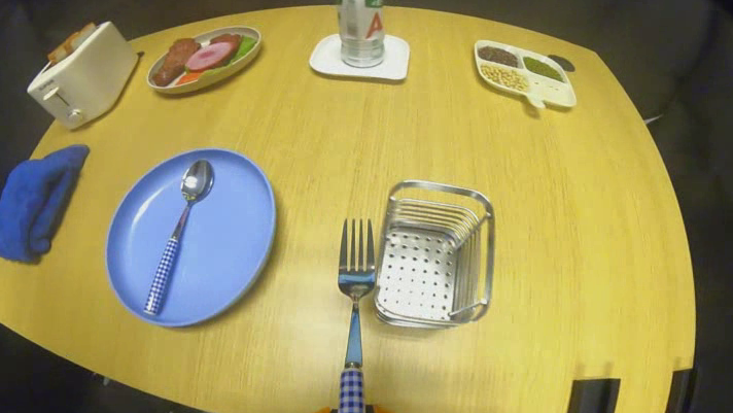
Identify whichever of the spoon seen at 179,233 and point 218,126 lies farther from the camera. point 218,126
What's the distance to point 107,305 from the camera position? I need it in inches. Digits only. 11.2
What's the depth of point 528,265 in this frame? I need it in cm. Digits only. 30.4
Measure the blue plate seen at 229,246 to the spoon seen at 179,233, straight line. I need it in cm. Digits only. 6.3
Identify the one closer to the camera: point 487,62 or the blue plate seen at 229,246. blue plate seen at 229,246
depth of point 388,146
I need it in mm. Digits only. 382
